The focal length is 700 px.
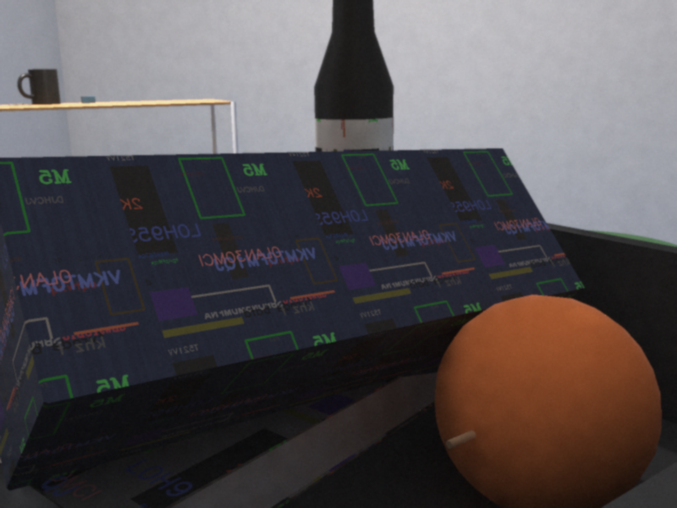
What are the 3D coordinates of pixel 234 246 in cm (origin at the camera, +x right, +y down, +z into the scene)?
(-3.0, -0.2, 20.7)

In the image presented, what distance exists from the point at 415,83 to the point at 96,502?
11.102 feet

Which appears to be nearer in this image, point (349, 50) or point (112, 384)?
point (112, 384)

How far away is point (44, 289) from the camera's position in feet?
0.567

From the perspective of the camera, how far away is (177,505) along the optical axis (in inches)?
8.15

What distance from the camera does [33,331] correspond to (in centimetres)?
16.6

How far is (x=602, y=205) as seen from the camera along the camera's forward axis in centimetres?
323.5

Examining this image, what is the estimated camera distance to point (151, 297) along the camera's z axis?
0.609 feet

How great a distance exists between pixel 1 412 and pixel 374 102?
0.363 m

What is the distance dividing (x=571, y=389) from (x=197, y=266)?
4.39 inches

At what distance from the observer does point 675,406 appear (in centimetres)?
29.3

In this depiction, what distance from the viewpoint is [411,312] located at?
0.227m

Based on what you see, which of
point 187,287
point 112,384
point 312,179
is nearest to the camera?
point 112,384

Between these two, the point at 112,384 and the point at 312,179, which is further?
the point at 312,179

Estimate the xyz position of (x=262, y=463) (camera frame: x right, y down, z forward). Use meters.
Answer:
(-0.025, 0.069, 0.233)

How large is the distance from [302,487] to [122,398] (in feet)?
0.320

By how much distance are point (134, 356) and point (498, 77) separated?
3.315 metres

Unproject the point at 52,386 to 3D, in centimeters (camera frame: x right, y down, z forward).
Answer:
(-6.6, 3.0, 16.2)

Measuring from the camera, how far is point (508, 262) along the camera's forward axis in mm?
263

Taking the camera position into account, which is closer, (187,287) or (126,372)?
(126,372)

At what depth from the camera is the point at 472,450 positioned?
21.6 centimetres

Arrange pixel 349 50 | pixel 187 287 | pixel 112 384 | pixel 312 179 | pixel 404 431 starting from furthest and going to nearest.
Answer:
pixel 349 50 → pixel 404 431 → pixel 312 179 → pixel 187 287 → pixel 112 384

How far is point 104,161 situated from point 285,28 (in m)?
3.615
